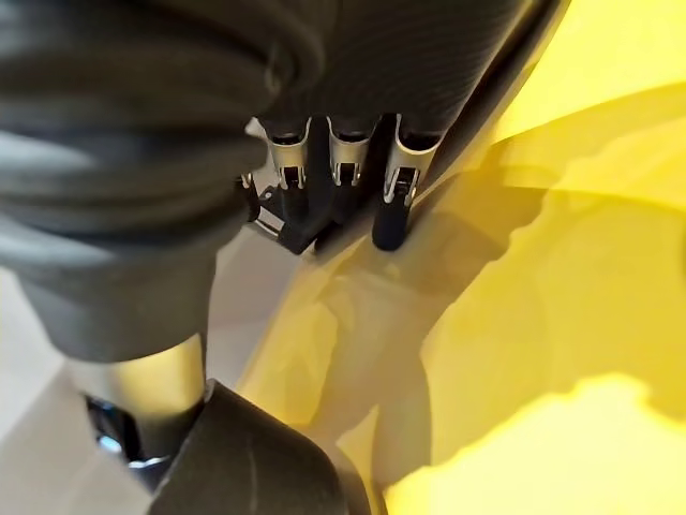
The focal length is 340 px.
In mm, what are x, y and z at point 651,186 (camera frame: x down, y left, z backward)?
(-26, -96, -100)

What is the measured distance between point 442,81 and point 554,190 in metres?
0.080

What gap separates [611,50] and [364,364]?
161mm

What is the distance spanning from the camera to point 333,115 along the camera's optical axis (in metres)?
0.083

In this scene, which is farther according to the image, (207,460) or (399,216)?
(399,216)

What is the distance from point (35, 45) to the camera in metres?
0.040

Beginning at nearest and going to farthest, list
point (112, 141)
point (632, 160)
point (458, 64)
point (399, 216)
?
1. point (112, 141)
2. point (458, 64)
3. point (632, 160)
4. point (399, 216)

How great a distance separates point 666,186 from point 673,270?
0.028 metres

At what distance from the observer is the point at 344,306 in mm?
194

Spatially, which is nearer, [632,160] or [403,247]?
[632,160]

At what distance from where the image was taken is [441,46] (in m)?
0.066

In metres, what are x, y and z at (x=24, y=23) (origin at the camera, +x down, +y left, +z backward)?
(-0.031, 0.037, -0.040)

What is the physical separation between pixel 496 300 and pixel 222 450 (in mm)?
103

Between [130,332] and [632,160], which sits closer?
[130,332]

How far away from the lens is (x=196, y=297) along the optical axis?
0.072 meters

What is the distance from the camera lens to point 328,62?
0.218ft

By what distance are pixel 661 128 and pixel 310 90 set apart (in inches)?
4.19

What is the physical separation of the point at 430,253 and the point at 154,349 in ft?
0.410

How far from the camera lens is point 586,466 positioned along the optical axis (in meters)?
0.082

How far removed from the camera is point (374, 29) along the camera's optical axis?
6.1cm

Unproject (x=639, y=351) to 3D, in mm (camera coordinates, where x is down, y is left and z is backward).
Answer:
(19, -78, -84)

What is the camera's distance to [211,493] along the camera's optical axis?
0.285ft

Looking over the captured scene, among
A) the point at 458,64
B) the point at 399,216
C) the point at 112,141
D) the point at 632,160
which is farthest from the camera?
the point at 399,216
